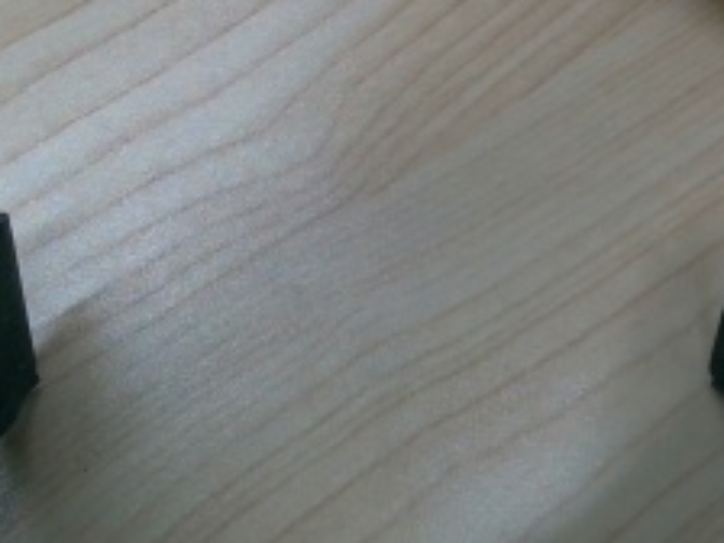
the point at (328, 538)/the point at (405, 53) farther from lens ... The point at (405, 53)
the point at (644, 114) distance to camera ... 5 inches
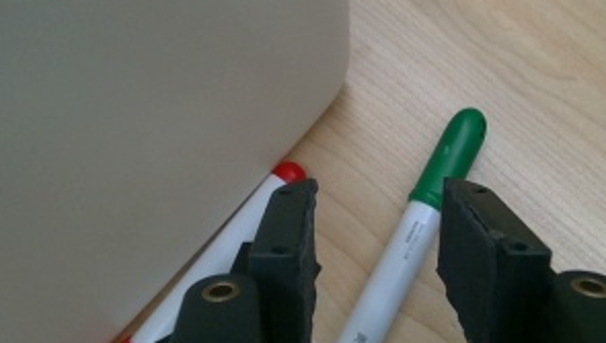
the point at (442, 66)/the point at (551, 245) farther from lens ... The point at (442, 66)
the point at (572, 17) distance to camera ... 8 inches
